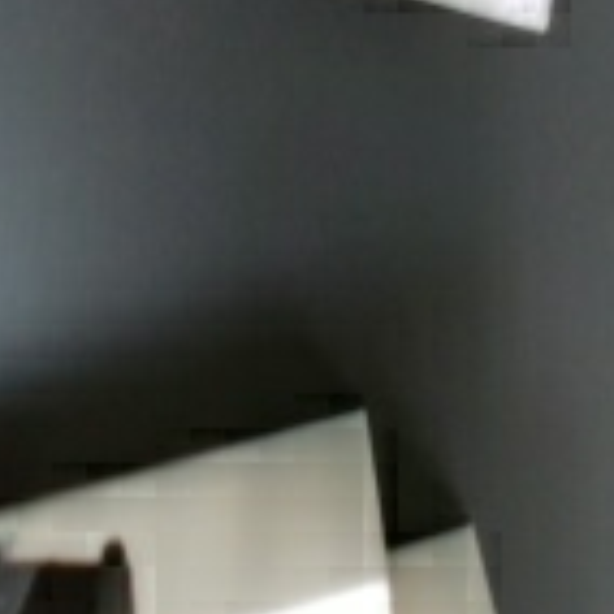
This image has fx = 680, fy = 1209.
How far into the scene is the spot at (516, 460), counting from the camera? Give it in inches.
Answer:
About 5.7 inches.
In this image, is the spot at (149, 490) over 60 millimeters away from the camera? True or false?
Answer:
True.
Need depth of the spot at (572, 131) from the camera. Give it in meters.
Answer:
About 0.127 meters.
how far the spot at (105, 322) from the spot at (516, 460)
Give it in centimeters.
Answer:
About 8.5 centimeters.
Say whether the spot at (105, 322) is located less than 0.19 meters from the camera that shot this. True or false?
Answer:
True.
